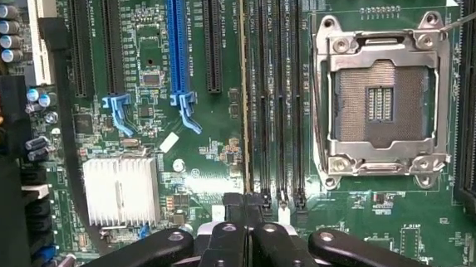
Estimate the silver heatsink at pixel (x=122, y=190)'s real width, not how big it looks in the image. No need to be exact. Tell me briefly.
5 centimeters, roughly.
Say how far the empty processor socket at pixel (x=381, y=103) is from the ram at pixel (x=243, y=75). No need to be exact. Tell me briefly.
8 centimeters
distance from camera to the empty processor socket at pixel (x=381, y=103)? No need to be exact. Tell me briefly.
The camera is 19 centimeters from the empty processor socket at pixel (x=381, y=103).
